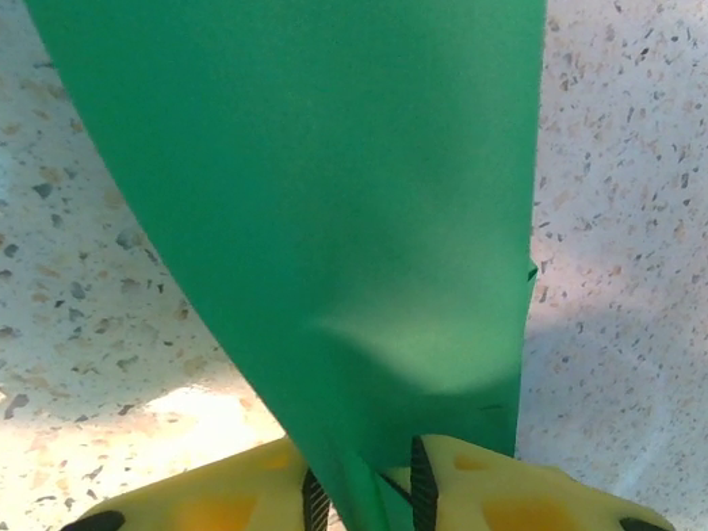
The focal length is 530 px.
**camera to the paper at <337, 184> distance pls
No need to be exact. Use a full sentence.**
The z-distance from the camera to the paper at <337, 184> is 10 centimetres.

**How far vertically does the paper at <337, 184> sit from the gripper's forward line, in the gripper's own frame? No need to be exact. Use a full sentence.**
Relative to where the jaws point in the wrist view, the paper at <337, 184> is 4 centimetres up.

